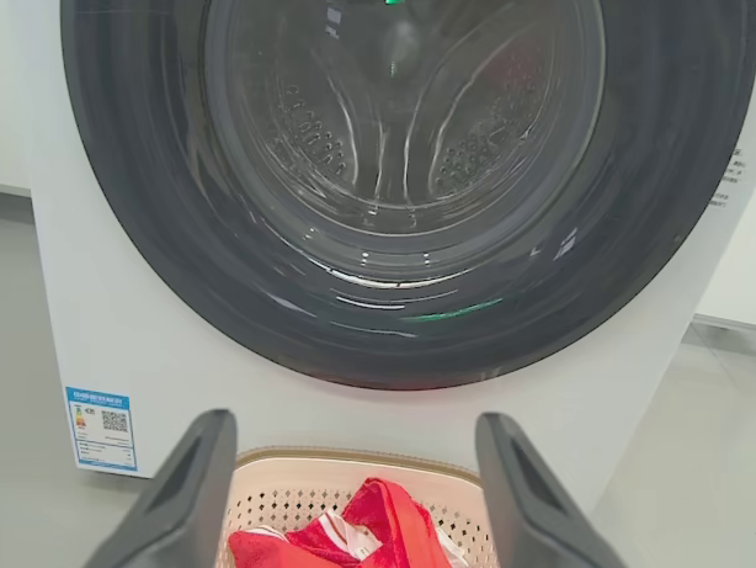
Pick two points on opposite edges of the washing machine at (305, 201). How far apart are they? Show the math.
Real size ≈ 60.6 cm
Edges: (33, 201), (744, 201)
Size in the image = 744 − 33 = 711 px
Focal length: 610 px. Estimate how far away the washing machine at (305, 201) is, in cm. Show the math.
Depth = focal length × real size / size in the image = 610 × 60.6 / 711 = 52.0 cm
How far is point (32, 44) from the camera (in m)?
0.468
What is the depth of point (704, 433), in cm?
100.8
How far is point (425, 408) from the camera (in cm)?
59.6
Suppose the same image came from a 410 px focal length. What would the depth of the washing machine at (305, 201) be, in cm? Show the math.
Depth = focal length × real size / size in the image = 410 × 60.6 / 711 = 34.9 cm
